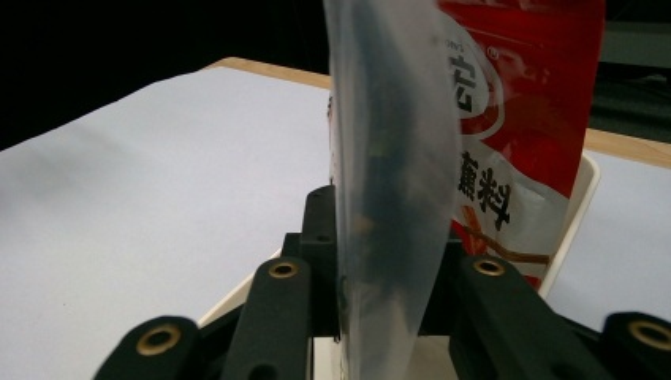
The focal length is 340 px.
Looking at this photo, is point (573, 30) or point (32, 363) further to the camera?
point (32, 363)

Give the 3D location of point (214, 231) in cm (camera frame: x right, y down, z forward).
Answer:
(-11.3, 3.9, 32.4)

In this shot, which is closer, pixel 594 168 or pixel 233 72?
pixel 594 168

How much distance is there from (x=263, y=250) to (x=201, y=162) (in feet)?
0.583

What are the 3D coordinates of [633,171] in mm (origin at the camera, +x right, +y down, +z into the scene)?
(275, -18, 313)

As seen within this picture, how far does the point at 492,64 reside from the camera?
132mm

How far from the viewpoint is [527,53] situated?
4.58 inches

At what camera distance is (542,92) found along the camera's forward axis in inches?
4.71

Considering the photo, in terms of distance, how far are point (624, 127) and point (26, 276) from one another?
186.2 centimetres

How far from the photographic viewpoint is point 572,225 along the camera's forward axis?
161 mm

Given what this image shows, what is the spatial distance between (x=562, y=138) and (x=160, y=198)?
1.218 feet

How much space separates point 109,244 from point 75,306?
6.6 cm

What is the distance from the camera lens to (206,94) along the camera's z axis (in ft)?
1.867

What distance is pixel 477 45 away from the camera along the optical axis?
13.4 cm

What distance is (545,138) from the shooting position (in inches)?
5.04

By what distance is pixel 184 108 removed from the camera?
1.766ft

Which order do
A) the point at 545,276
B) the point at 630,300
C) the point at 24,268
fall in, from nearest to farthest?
1. the point at 545,276
2. the point at 630,300
3. the point at 24,268

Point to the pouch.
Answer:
[396, 159]
